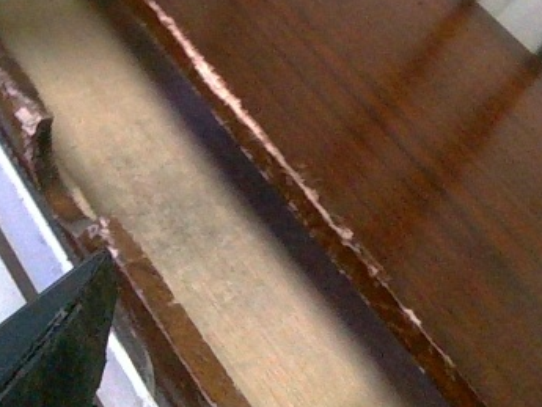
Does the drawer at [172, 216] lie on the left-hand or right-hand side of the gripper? Left.
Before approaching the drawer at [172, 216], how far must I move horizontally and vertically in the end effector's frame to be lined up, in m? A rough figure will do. 0.07 meters left and 0.11 meters down.
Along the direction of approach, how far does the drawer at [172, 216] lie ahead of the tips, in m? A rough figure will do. 0.16 meters.
